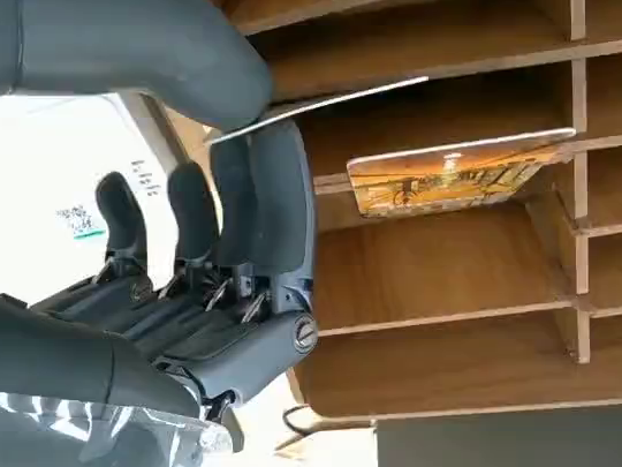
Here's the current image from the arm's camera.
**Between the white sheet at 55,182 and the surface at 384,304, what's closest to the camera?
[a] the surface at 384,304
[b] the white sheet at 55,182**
[a] the surface at 384,304

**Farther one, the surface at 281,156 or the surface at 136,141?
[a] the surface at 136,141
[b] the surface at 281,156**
[a] the surface at 136,141

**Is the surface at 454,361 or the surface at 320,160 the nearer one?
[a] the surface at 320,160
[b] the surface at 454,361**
[a] the surface at 320,160

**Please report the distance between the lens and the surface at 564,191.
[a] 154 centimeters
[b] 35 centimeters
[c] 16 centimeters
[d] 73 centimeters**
[c] 16 centimeters

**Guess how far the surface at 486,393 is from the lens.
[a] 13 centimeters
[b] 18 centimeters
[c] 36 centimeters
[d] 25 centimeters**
[b] 18 centimeters

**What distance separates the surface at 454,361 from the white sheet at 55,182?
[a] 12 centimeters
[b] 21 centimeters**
[b] 21 centimeters

